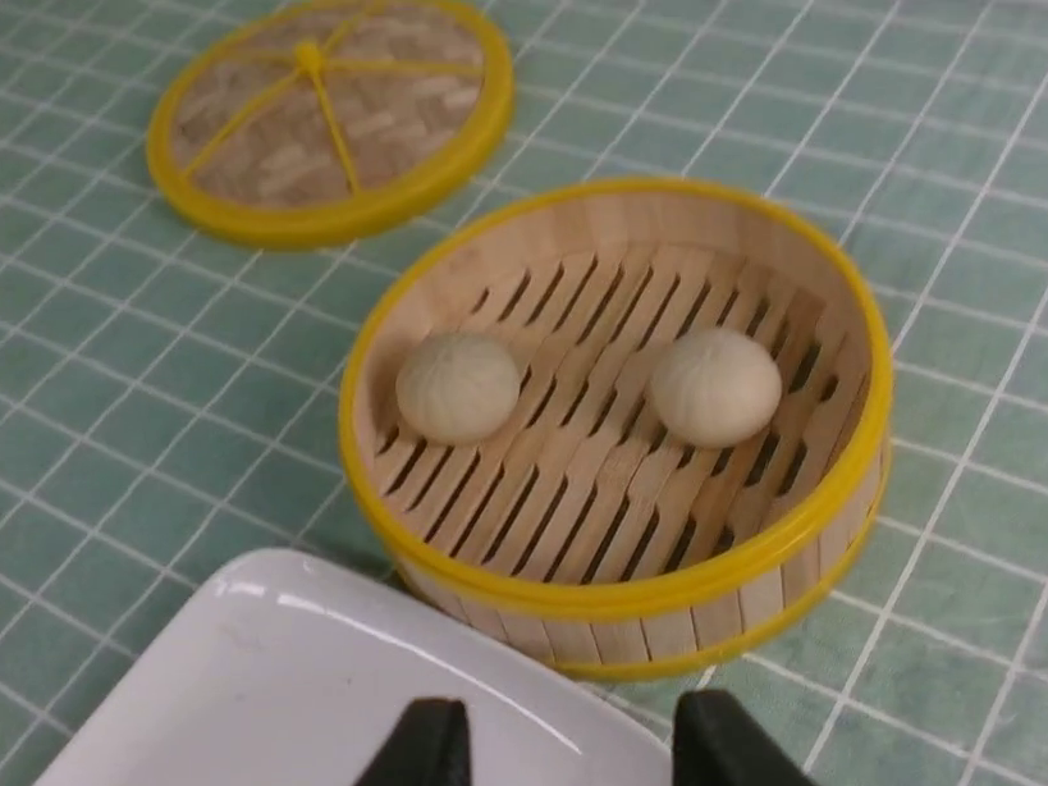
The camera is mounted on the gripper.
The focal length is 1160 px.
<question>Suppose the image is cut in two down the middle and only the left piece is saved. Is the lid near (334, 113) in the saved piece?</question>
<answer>yes</answer>
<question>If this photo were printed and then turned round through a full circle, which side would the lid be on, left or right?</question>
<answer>left</answer>
